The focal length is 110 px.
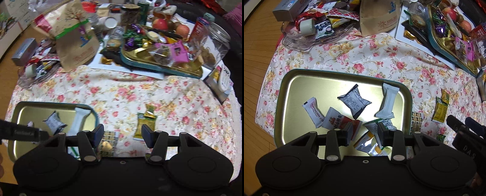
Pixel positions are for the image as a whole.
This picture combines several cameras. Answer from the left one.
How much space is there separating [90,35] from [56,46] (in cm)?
12.2

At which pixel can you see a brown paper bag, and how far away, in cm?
(78, 45), 30.5 cm

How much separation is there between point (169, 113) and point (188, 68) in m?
0.181

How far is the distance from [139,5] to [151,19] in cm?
15.8

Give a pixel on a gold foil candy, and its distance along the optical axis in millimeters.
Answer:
(107, 145), 240 millimeters

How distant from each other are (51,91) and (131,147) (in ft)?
0.957

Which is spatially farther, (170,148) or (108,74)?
(108,74)

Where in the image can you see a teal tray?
(159, 68)

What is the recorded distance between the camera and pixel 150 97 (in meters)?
0.315

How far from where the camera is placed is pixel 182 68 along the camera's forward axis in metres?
0.313

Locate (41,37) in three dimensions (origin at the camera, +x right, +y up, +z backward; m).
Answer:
(-0.442, 0.329, -0.415)

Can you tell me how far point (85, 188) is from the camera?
3.5cm

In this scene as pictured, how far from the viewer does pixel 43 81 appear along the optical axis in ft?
0.999

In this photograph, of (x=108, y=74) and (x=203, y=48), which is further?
(x=203, y=48)

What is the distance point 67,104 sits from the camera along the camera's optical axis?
0.897 feet

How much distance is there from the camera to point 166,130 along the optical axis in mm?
273

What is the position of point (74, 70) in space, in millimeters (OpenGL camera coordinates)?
(-166, 95, -341)

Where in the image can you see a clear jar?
(218, 42)

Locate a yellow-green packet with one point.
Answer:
[146, 122]

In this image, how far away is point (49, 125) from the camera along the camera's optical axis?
0.808ft

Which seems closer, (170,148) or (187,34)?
(170,148)

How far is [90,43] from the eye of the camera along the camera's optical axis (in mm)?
333
